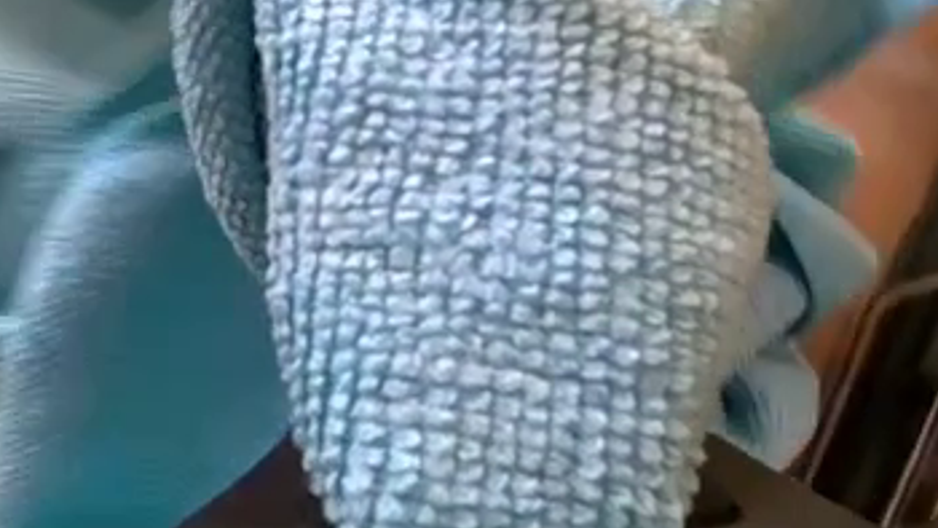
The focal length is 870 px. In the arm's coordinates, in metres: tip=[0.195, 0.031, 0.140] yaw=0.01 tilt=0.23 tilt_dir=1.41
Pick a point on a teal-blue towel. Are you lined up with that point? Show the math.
Teal-blue towel: at (462, 237)
Spot straight below the gripper: (483, 359)
Gap right in the image ≈ -0.007 m
Gap up in the image ≈ 0.022 m
Image right, in the arm's axes = (cos(yaw), sin(yaw)) = (cos(0.01), sin(0.01)) = (1.000, 0.010)
Image up, in the arm's axes = (-sin(yaw), cos(yaw)) = (-0.010, 1.000)
Move = gap right · image right + gap up · image up = -0.007 · (1.000, 0.010) + 0.022 · (-0.010, 1.000) = (-0.007, 0.022) m
New position = tip + move = (0.195, 0.031) + (-0.007, 0.022) = (0.188, 0.053) m
Length of the move = √((-0.007)² + 0.022²) = 0.023 m
Lined up (within 0.02 m)? 0.023 ≥ 0.02, so no
